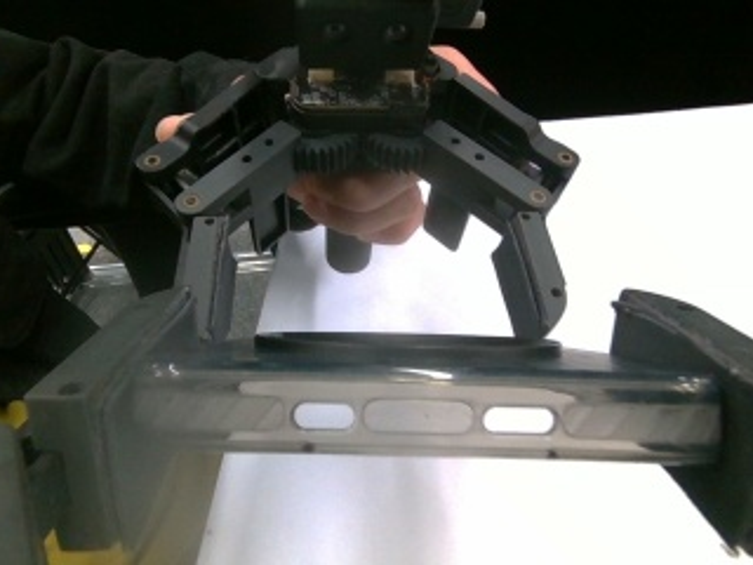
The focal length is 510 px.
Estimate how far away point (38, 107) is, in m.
0.392
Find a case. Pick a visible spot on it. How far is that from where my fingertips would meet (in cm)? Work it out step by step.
Where the fingertips would meet: at (397, 311), depth ≈ 11.2 cm
Case: at (389, 415), depth ≈ 7.5 cm
Ahead = object depth - fingertip depth = 7.5 - 11.2 = -3.7 cm
Right of the fingertips ≈ -0.4 cm
Down from the fingertips ≈ 1.3 cm
Distance = sqrt(ahead^2 + right^2 + down^2) = sqrt((-3.7)^2 + (-0.4)^2 + 1.3^2) = 3.9 cm
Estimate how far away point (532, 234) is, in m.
0.152
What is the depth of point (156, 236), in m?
0.471
